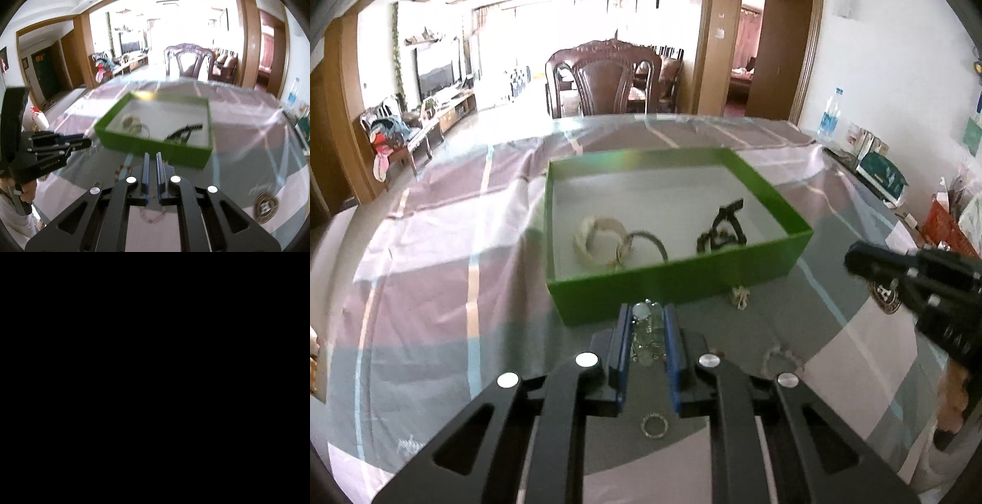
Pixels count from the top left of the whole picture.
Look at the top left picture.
Measured point to point, the point at (x=72, y=178) and the box at (x=155, y=145) are 24 centimeters apart.
Between the point at (x=230, y=125) and the box at (x=155, y=145), the one lying at greater depth is the point at (x=230, y=125).
Of the point at (x=179, y=53) and the point at (x=221, y=35), the more distant from the viewpoint is the point at (x=221, y=35).
